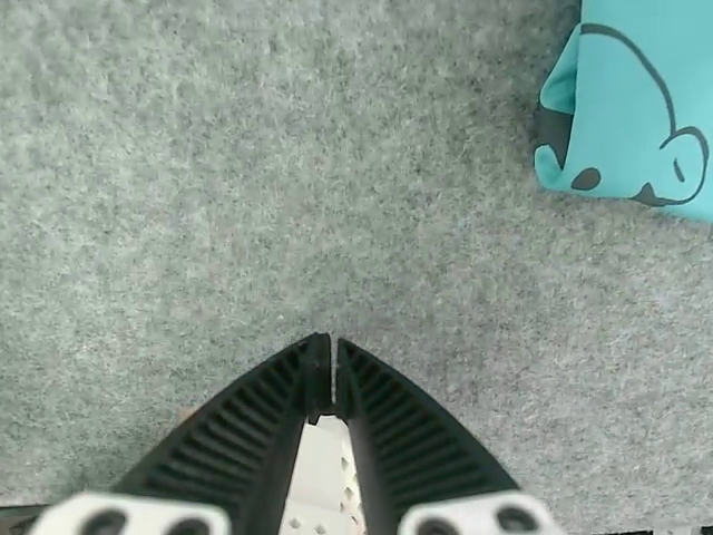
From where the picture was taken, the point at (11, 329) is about 22 cm away.
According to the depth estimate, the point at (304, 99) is 20 cm from the camera.
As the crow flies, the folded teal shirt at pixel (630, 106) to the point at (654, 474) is 19 cm.
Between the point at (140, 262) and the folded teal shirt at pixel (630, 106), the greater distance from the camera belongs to the point at (140, 262).
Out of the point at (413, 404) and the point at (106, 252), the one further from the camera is the point at (106, 252).
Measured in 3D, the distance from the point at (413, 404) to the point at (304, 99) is 13 cm.
